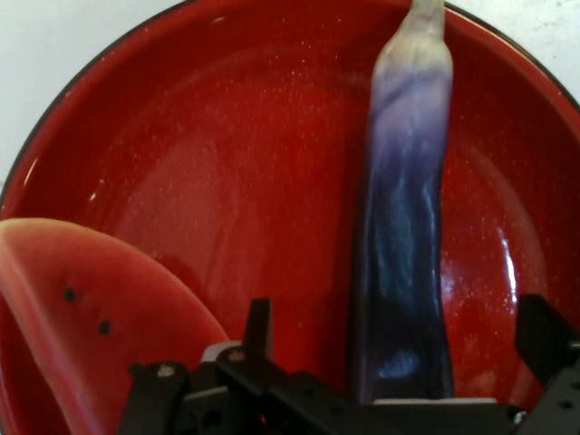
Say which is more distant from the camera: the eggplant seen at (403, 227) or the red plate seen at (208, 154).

red plate

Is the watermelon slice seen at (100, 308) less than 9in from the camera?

Yes.

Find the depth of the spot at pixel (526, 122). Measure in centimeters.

21.2

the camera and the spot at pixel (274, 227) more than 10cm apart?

Yes.

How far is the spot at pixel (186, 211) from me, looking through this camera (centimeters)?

24.2

